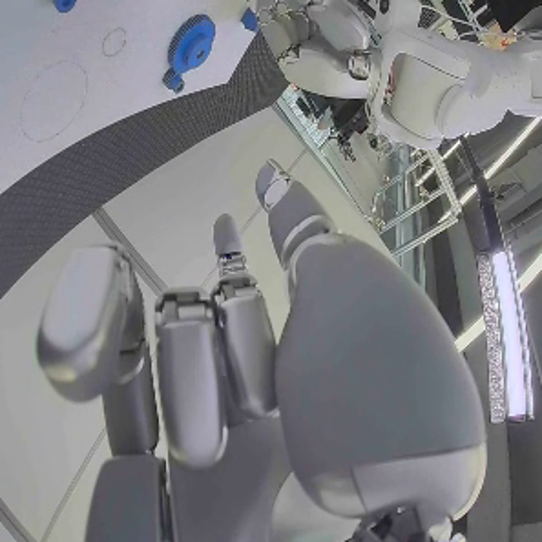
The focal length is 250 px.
[INFO] depth diff the spot at pixel column 194, row 157 - the gear at column 192, row 42 (cm): 83.3
[INFO] the spot at pixel column 201, row 223 distance from lens (cm): 102.1
[INFO] deeper of the spot at pixel column 354, row 114 and the spot at pixel column 508, row 194: spot at pixel column 508, row 194
[INFO] which farther the spot at pixel column 143, row 219 or the spot at pixel column 263, row 66: spot at pixel column 143, row 219
[INFO] the spot at pixel column 238, row 205 depth from viewpoint (cm): 116.1
